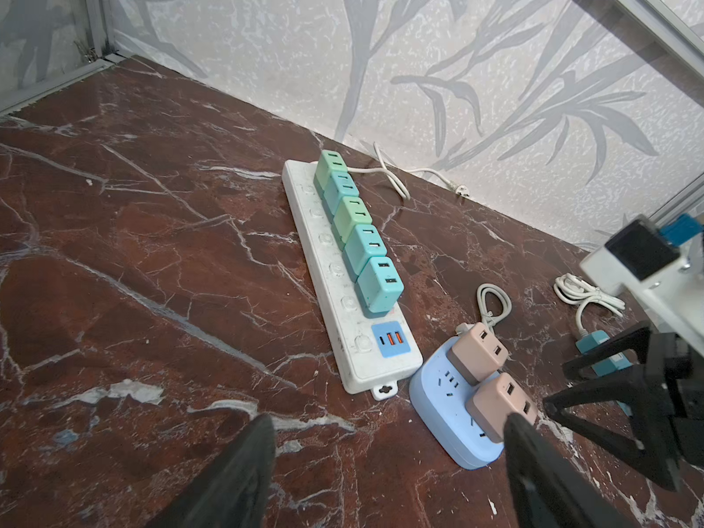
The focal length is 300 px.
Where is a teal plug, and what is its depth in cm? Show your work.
Position in the image: (380, 283)
Endpoints: (367, 262), (389, 311)
Apparent span = sqrt((389 - 367)^2 + (311 - 262)^2) = 54 px
Physical span: about 4.9 cm
Depth = focal length * physical span / apparent span = 300 * 4.9 / 54 = 27.2 cm
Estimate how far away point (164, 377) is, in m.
0.22
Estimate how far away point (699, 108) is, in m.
0.60
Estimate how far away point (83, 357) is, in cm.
20.7
